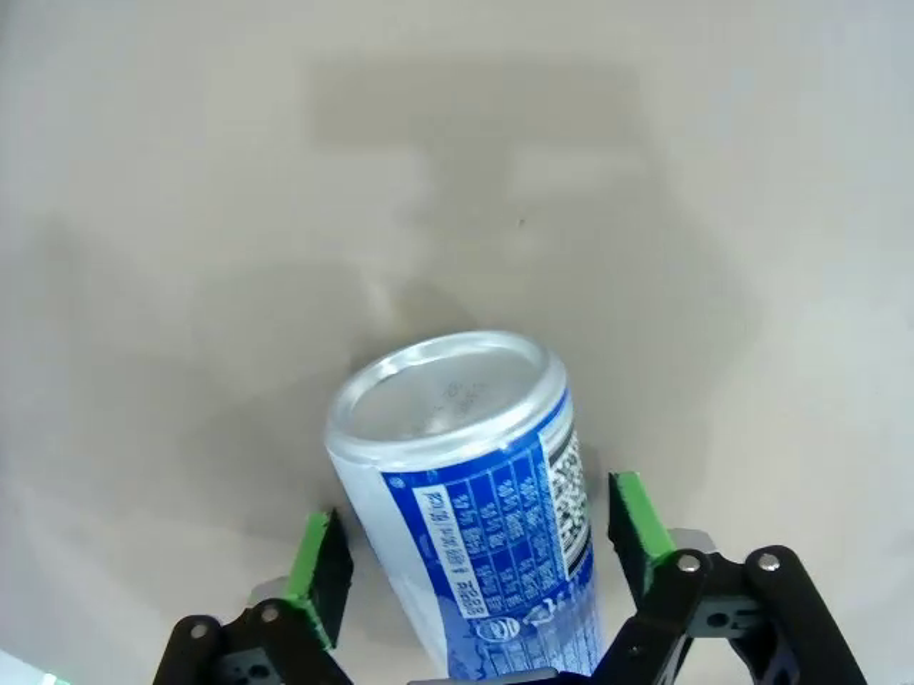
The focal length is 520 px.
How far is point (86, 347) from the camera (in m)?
0.125
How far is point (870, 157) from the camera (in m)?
0.118
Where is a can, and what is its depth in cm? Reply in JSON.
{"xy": [471, 487], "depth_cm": 9.4}
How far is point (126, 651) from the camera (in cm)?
17.8
